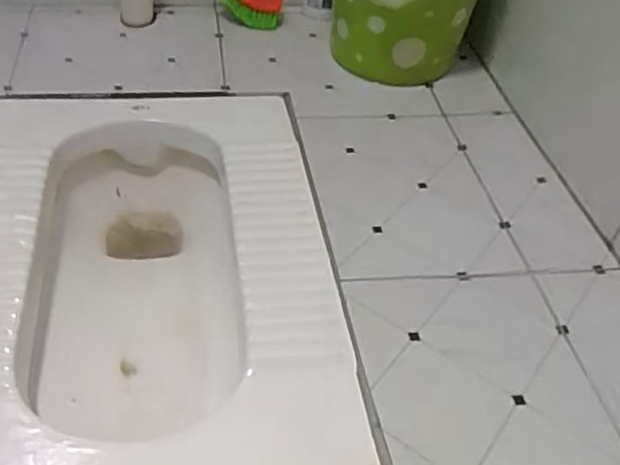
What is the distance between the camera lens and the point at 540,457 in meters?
0.58

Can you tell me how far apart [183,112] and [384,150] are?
27.9 centimetres

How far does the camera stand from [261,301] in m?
0.68

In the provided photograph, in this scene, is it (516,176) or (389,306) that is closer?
(389,306)

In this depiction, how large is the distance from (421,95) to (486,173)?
188mm

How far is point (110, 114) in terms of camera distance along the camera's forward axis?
0.89 meters

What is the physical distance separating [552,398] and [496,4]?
602 millimetres

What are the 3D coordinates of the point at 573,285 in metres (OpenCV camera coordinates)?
(0.276, 0.056, 0.739)

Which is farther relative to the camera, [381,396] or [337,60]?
[337,60]

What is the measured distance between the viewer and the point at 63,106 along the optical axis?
0.89 m

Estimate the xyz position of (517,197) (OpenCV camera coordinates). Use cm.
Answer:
(24.5, -4.3, 82.8)

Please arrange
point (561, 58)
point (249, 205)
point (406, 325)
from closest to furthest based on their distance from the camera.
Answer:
point (406, 325), point (249, 205), point (561, 58)

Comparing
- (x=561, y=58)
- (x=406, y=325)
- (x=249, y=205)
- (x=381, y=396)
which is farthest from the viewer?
(x=561, y=58)

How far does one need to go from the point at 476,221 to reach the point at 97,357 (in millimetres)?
450

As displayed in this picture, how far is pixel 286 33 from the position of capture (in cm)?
108.4

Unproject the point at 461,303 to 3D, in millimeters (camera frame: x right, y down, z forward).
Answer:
(151, 71, 694)

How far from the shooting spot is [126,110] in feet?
2.95

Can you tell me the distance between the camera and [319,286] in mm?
693

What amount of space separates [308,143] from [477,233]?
252 mm

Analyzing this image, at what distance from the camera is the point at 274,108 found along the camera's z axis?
93.5cm

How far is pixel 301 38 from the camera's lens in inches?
42.58

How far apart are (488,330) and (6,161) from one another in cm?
58.6

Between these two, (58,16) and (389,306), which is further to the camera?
(58,16)
